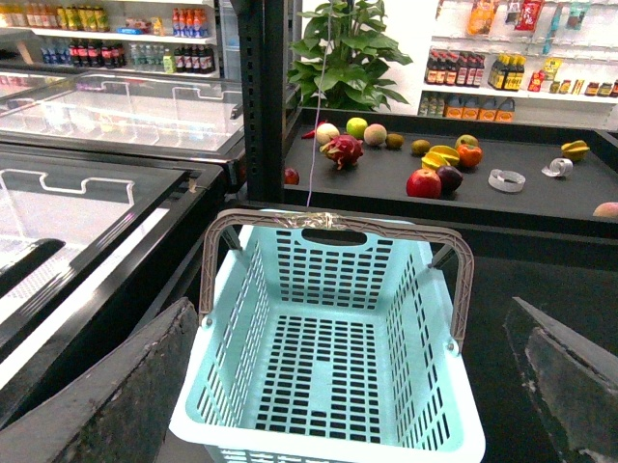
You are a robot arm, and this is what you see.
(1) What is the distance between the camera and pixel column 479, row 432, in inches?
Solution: 13.6 inches.
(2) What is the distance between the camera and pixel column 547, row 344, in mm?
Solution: 83 millimetres.
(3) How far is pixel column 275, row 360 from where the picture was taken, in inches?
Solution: 24.9 inches.
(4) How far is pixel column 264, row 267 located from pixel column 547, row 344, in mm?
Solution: 616 millimetres.
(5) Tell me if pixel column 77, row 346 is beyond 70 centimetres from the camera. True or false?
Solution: False.
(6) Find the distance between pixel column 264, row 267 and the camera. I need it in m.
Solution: 0.684 metres.
